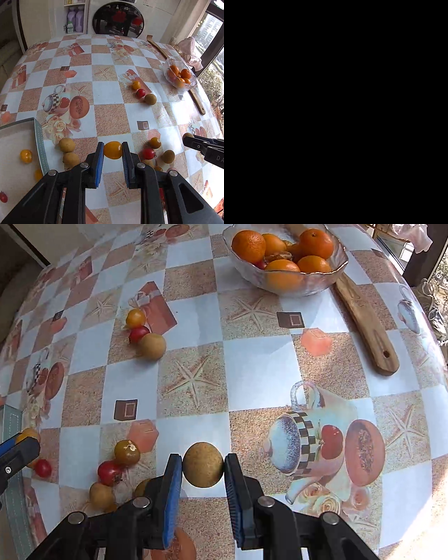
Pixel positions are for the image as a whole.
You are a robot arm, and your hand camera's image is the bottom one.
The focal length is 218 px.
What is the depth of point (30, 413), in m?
0.24
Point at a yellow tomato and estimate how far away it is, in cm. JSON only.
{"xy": [136, 318], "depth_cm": 20.4}
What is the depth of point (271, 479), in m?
0.15
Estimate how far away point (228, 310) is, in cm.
19.8
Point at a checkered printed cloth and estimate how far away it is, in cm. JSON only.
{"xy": [260, 370], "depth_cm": 17.4}
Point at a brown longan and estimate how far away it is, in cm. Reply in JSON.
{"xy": [203, 464], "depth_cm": 11.2}
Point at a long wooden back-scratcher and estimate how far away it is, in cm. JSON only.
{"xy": [367, 324], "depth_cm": 15.0}
